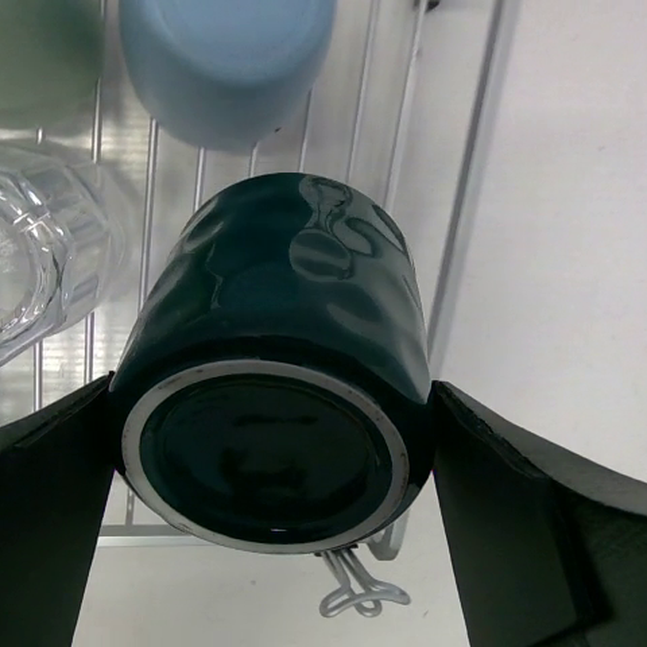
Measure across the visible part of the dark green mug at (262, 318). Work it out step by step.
Actual size: about 10.9 cm
Edges: (248, 180), (288, 551)
Size in the image = sqrt((288 - 248)^2 + (551 - 180)^2) = 373 px
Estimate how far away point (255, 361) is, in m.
0.106
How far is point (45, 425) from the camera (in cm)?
10.4
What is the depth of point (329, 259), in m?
0.130
